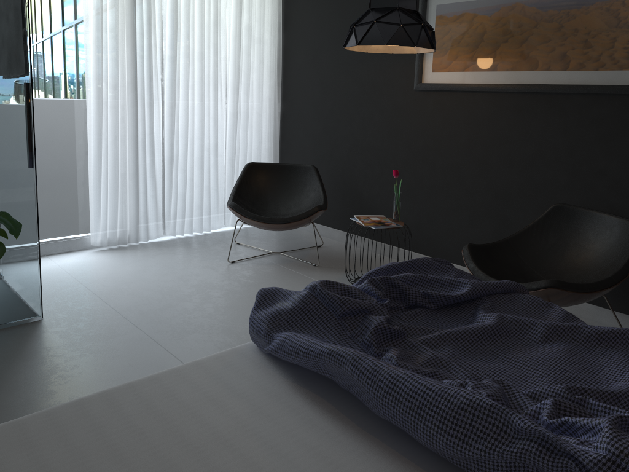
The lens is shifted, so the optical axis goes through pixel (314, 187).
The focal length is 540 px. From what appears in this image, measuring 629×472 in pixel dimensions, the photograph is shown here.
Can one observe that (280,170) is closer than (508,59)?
No

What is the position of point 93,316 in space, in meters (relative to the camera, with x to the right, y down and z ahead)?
(-1.23, 0.72, 3.02)

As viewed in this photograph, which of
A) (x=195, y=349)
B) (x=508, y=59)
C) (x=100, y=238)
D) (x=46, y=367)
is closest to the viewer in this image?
(x=46, y=367)

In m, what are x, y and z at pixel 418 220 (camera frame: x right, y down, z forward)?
(0.79, 0.25, 4.14)

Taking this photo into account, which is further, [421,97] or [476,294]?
[421,97]

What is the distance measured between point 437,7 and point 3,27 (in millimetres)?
2716

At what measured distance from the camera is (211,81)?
4.74 meters

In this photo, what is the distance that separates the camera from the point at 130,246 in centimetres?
440

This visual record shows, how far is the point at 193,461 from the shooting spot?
1.22m

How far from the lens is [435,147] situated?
13.0ft

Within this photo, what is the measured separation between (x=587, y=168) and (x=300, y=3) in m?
2.92

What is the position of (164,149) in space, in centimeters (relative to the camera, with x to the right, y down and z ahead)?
(-126, -32, 455)

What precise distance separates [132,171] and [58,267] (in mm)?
945

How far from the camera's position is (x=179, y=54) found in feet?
14.7

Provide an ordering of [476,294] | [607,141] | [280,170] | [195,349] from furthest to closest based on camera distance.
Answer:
[280,170], [607,141], [195,349], [476,294]

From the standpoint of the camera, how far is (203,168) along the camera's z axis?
15.6 feet

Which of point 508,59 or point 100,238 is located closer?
point 508,59

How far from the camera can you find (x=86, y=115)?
13.7 feet

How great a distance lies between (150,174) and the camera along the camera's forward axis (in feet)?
14.7

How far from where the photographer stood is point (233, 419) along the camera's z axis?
1.38m

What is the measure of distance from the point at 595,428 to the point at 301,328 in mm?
867

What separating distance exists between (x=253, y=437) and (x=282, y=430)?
76 mm

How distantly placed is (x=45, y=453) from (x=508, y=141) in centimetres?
311
